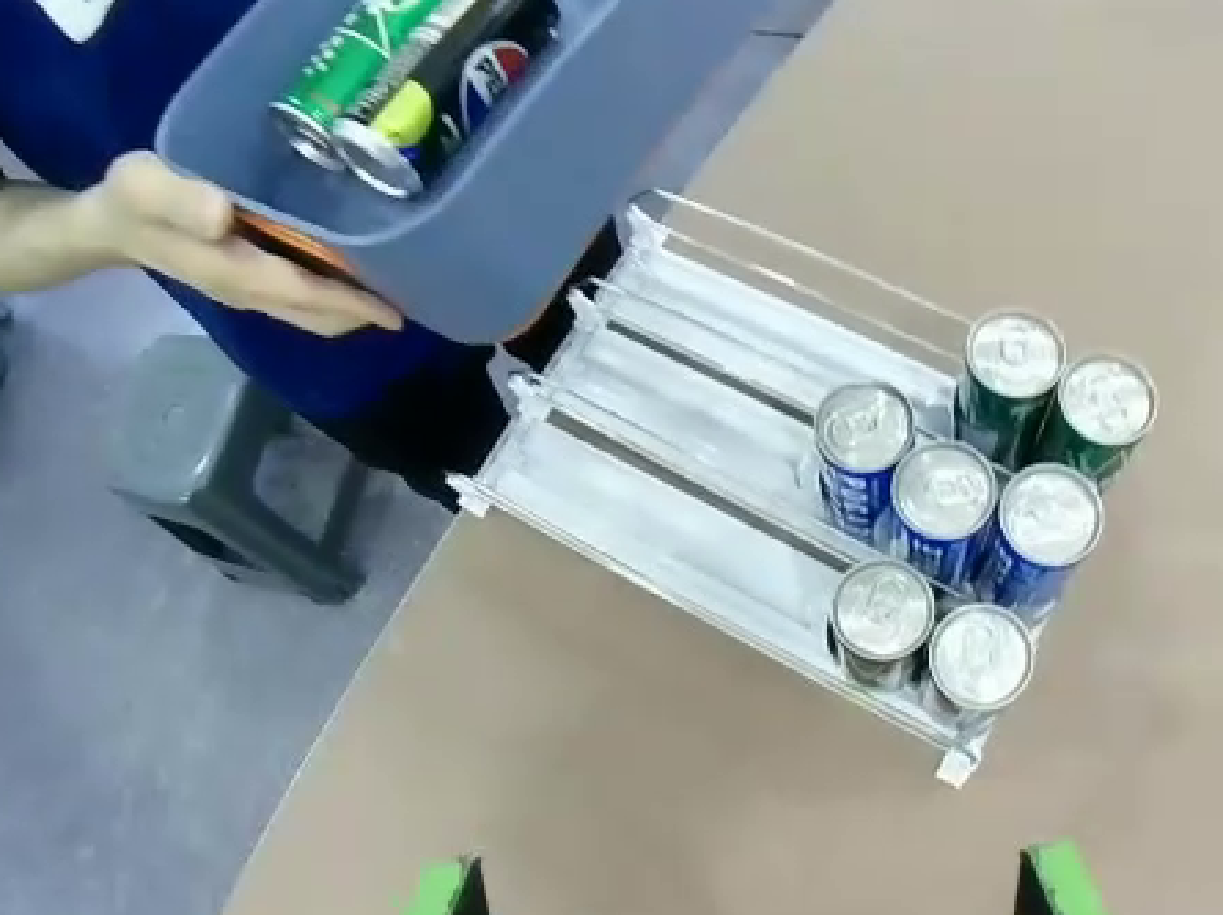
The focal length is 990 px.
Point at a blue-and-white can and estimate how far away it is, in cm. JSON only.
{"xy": [1053, 512], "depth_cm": 46.8}
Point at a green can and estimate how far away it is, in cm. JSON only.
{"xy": [1108, 402], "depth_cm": 48.1}
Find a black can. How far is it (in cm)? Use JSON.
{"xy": [504, 17], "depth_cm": 38.6}
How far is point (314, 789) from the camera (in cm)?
62.6
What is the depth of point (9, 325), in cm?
192.6
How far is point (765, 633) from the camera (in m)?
0.609
